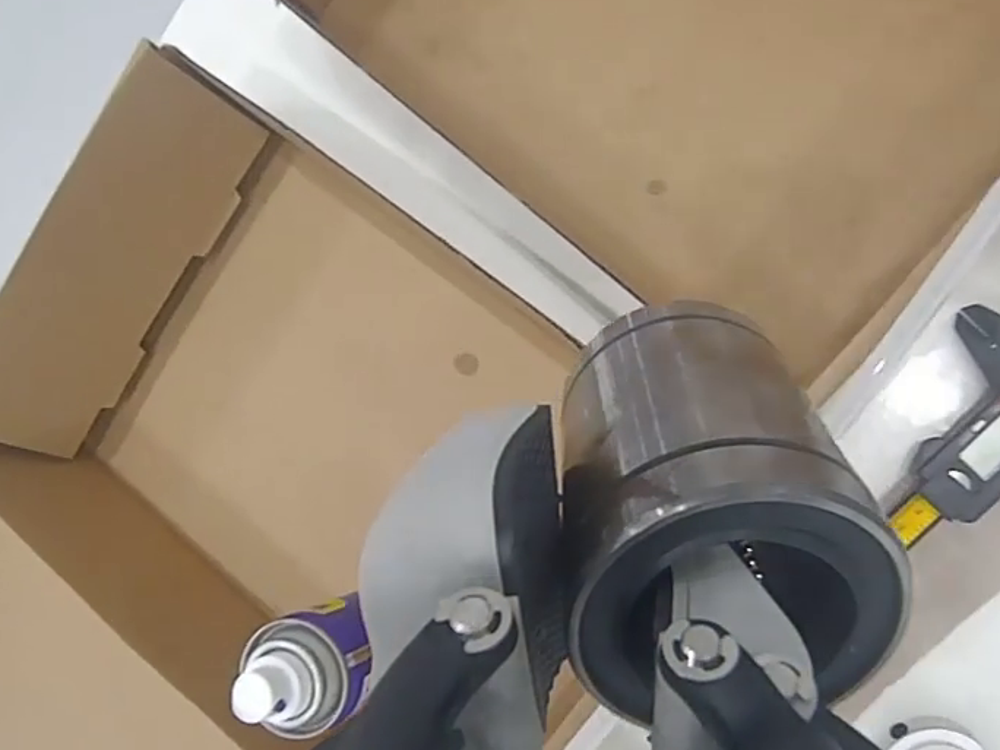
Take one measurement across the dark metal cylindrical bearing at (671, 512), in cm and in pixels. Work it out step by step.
True span ≈ 4.9 cm
Endpoints: (562, 526), (868, 488)
Span in pixels = √((868 − 562)² + (526 − 488)²) = 308 px
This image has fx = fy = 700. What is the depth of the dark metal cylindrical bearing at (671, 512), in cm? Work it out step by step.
Distance = focal length × true span / span in pixels = 700 × 4.9 / 308 = 11.1 cm
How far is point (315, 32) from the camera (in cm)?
34.9
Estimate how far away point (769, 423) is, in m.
0.115
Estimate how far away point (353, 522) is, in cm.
34.5
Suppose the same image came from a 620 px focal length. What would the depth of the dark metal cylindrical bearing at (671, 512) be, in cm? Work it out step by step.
Distance = focal length × true span / span in pixels = 620 × 4.9 / 308 = 9.9 cm
